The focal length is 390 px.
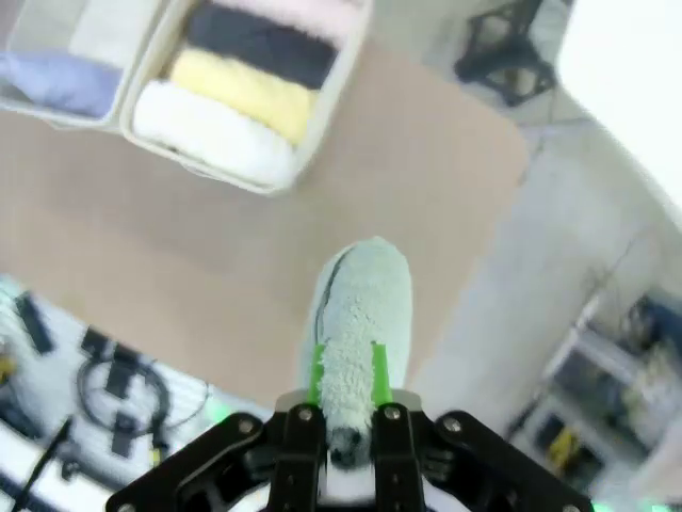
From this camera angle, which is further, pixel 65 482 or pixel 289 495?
pixel 65 482

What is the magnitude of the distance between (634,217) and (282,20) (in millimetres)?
2153

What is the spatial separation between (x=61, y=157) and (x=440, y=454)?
65.0 cm

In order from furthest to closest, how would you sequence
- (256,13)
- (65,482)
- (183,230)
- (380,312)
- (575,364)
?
(575,364) > (65,482) > (183,230) > (256,13) > (380,312)

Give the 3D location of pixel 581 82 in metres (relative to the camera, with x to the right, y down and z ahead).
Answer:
(0.451, -0.346, 0.569)

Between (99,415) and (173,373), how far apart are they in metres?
0.243

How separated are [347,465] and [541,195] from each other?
70.56 inches

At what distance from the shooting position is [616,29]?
54.8 centimetres

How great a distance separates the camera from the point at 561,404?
162.6 cm

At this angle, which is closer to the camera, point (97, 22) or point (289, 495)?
point (289, 495)

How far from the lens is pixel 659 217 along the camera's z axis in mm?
1747

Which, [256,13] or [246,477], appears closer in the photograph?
[246,477]

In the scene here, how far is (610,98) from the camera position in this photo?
23.01 inches

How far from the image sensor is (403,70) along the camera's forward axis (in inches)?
20.56

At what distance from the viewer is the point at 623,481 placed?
117.6 cm

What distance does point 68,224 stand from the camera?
509 millimetres

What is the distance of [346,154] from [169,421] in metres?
0.683

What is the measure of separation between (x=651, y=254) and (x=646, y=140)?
1.702 m

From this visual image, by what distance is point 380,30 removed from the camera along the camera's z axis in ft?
4.382

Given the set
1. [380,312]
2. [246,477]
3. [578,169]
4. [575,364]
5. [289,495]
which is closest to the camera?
[289,495]

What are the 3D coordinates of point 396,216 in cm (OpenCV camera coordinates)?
(8.3, -7.7, 57.7)

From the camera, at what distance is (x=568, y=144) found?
1.552 m

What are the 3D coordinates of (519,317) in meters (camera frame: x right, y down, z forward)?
(0.864, 0.246, 1.733)
